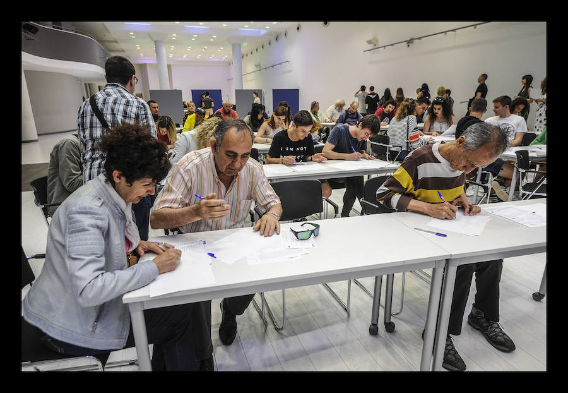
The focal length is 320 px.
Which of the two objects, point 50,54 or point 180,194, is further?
point 50,54

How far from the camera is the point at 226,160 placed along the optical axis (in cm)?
171

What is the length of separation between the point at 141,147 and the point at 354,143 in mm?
3065

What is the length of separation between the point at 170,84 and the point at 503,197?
24090 mm

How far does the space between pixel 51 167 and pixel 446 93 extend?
25.3ft

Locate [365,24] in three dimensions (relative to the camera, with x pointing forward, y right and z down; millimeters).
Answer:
(9727, 2455, -5207)

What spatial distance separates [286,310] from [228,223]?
0.86 metres

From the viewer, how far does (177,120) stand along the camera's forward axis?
10672 mm

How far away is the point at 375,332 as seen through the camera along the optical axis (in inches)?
80.0

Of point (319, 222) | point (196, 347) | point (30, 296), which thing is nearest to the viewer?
point (30, 296)

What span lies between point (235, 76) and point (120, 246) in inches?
589

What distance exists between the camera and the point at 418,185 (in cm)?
201

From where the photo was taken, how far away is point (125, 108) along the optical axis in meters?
2.23

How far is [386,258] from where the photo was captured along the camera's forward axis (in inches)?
55.7

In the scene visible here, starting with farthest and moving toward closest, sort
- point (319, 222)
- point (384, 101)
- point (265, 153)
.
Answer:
point (384, 101), point (265, 153), point (319, 222)

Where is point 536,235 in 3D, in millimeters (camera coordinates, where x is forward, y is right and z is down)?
(1632, 1281, 200)

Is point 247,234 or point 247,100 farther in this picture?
point 247,100

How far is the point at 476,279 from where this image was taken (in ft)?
6.61

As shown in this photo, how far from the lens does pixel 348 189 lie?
3.80 meters

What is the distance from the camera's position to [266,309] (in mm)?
2328

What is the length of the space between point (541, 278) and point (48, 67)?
547 inches

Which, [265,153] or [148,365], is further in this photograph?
[265,153]

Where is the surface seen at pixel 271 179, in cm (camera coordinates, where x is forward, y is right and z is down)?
(303, -12, -16)
